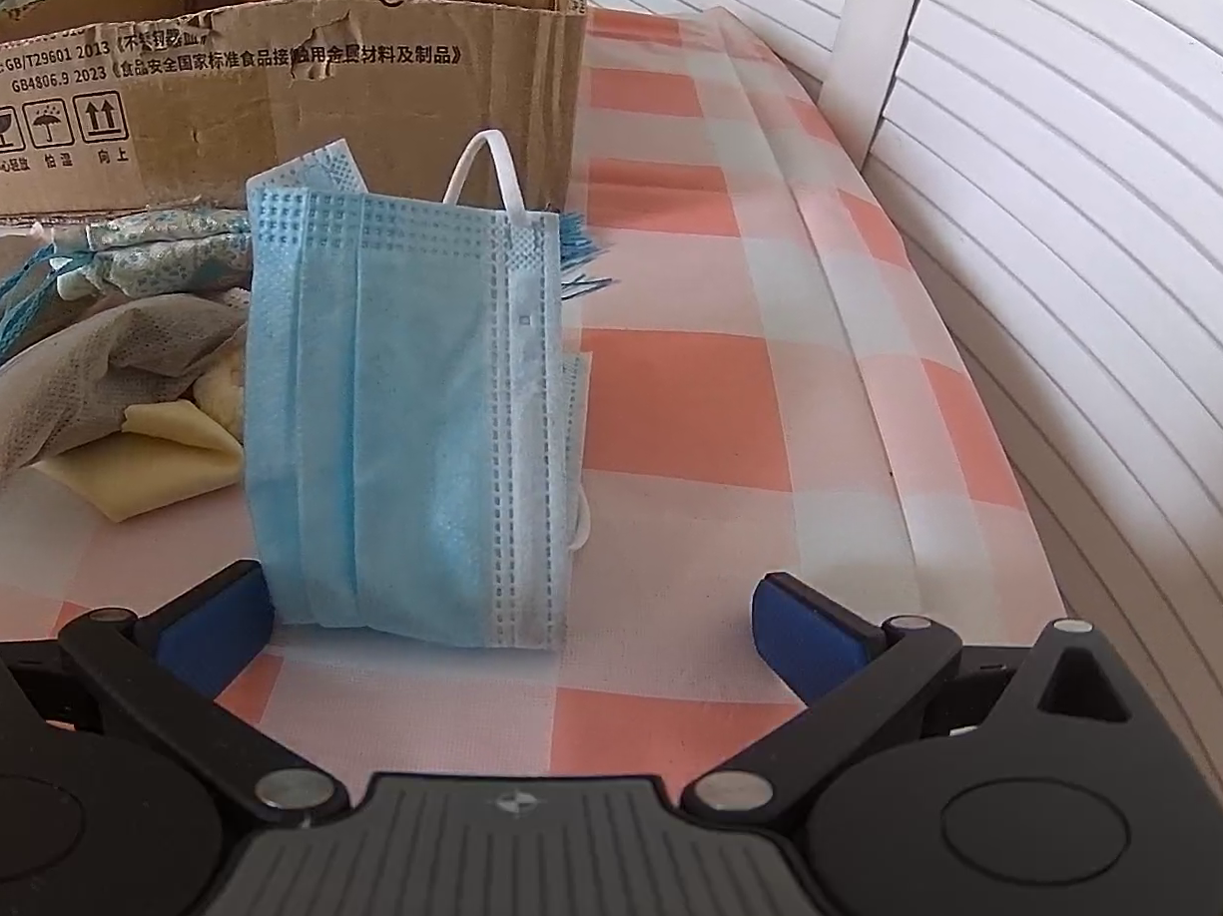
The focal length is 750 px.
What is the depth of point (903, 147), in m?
0.350
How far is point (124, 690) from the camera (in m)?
0.066
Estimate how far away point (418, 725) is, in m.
0.132
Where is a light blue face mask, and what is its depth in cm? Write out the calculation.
Pixel: (410, 499)
Endpoints: (406, 199), (412, 636)
Size in the image = √((412 - 406)² + (636 - 199)²) = 437 px
Real size ≈ 8.4 cm
Depth = focal length · real size / size in the image = 750 · 8.4 / 437 = 14.4 cm
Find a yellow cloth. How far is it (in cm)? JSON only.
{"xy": [167, 454], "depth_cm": 16.4}
